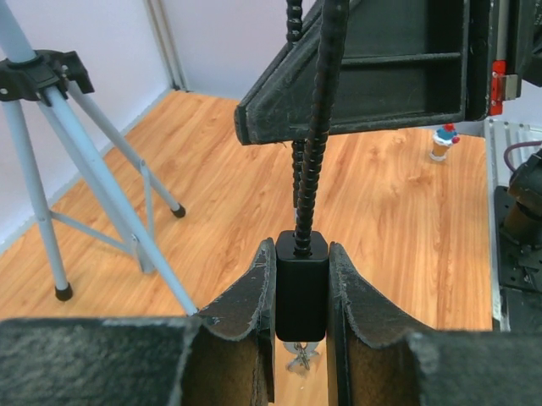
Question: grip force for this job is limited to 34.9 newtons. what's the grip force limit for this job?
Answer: 34.9 newtons

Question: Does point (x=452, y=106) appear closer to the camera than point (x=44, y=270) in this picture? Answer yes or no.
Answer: Yes.

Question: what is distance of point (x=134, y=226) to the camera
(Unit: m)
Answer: Approx. 0.387 m.

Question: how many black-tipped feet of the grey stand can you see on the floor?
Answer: two black-tipped feet are visible.

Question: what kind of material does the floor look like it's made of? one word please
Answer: wood

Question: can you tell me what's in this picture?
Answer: a black robot gripper is seen up close over a wood-look floor, with the legs of a light grey stand on the left and a small cone-shaped object in the background.

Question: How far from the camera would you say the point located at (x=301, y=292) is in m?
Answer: Approx. 0.117 m.

